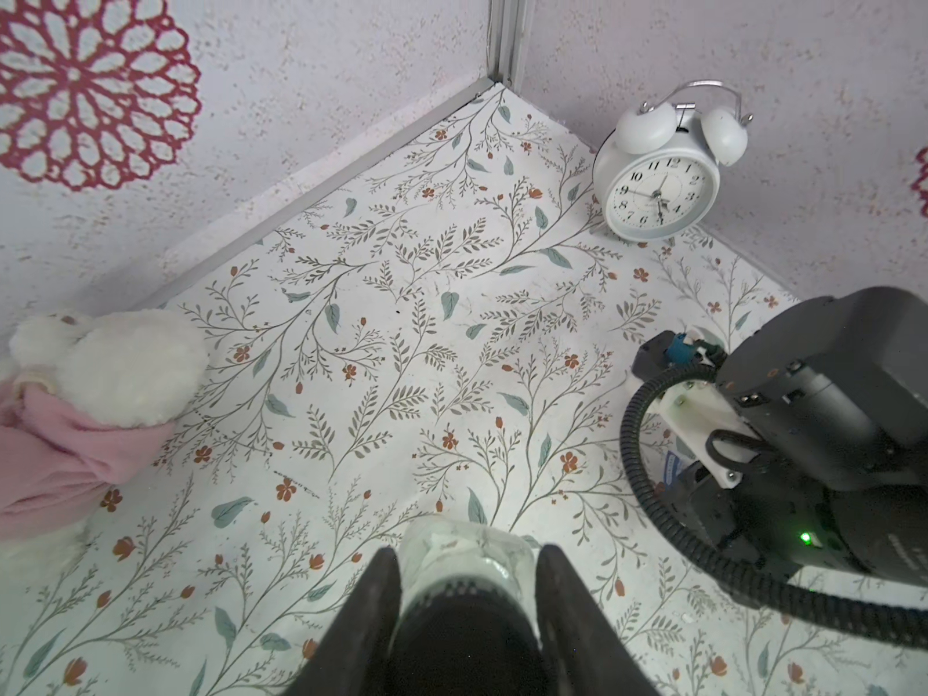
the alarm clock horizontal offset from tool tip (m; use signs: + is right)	+0.172
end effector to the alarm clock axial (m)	0.327
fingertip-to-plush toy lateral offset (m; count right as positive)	-0.257
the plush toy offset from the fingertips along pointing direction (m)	0.137
